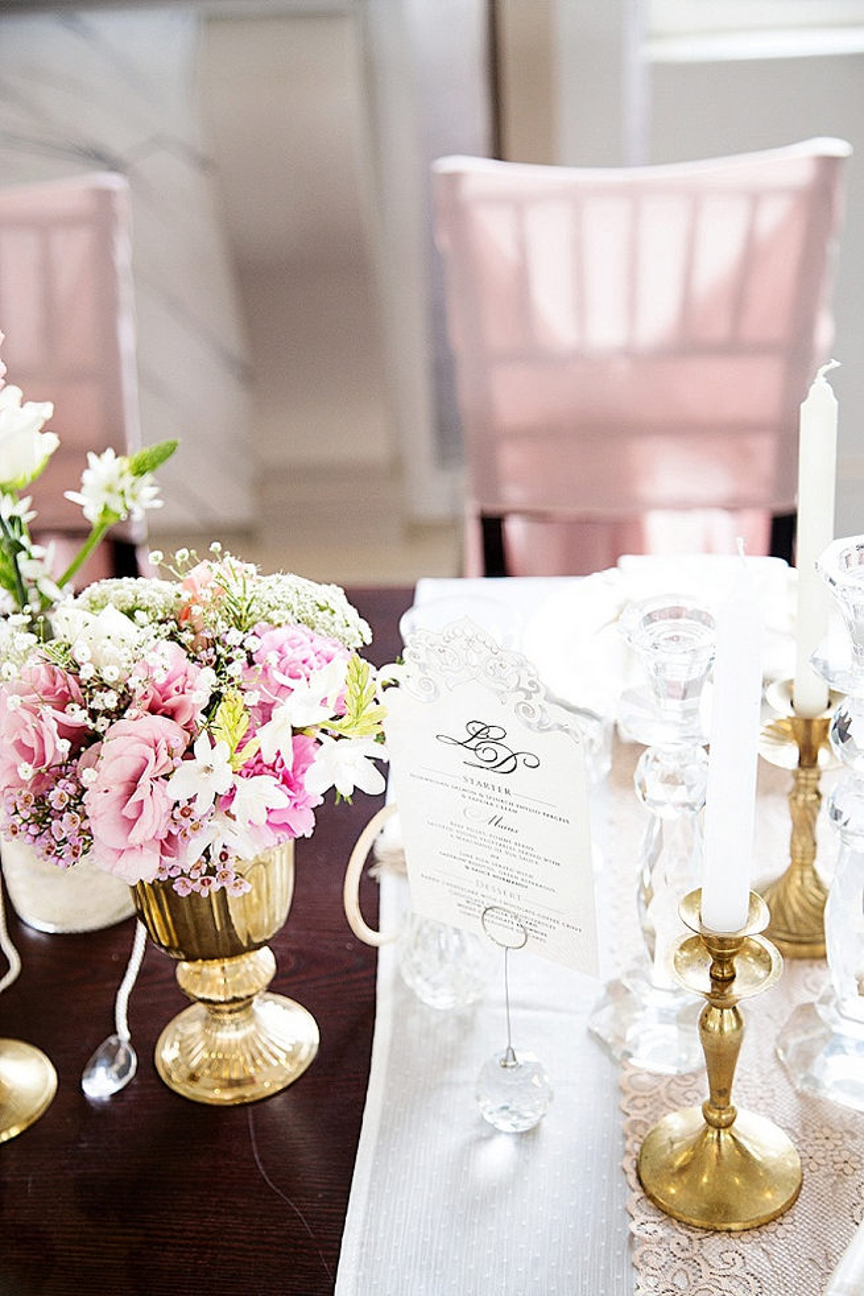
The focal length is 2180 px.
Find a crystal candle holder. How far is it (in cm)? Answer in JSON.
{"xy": [669, 829], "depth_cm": 113.0}
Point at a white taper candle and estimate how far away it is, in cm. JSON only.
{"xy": [734, 760], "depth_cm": 94.4}
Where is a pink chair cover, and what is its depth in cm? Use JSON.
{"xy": [635, 346], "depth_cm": 192.2}
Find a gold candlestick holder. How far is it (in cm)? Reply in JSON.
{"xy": [715, 1131], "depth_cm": 104.7}
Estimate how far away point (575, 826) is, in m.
1.03
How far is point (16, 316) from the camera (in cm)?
194.3
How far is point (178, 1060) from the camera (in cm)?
117.3
